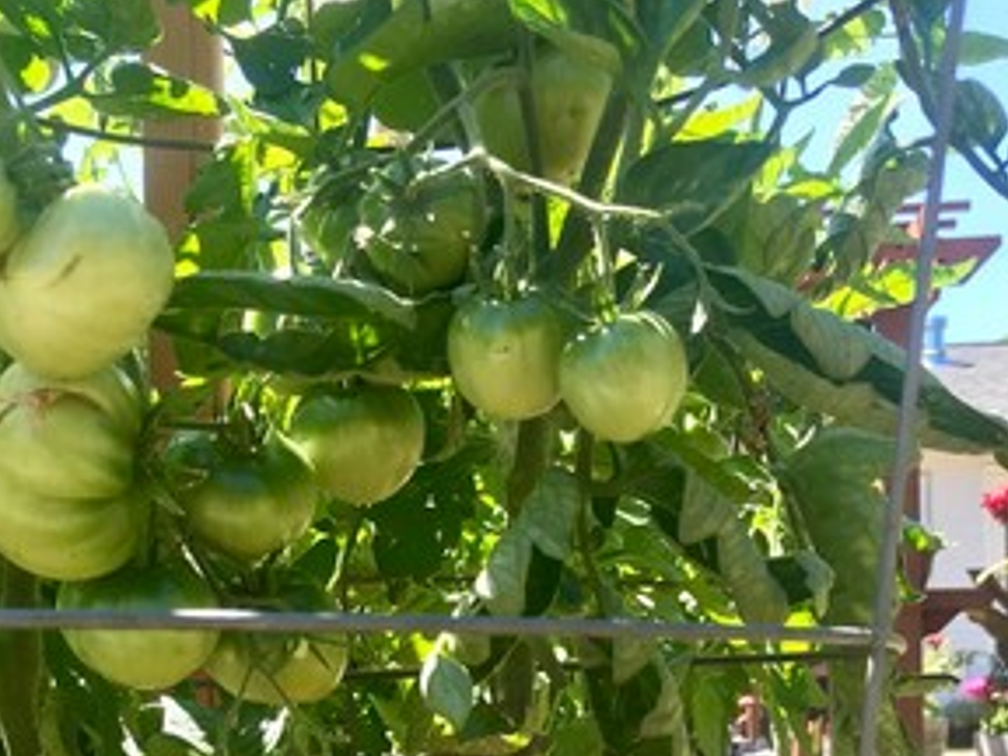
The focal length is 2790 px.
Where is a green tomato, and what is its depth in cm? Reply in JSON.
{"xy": [61, 474], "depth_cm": 104.5}
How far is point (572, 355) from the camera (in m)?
1.050
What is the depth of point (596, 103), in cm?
110.1
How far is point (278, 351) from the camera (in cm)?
109.2
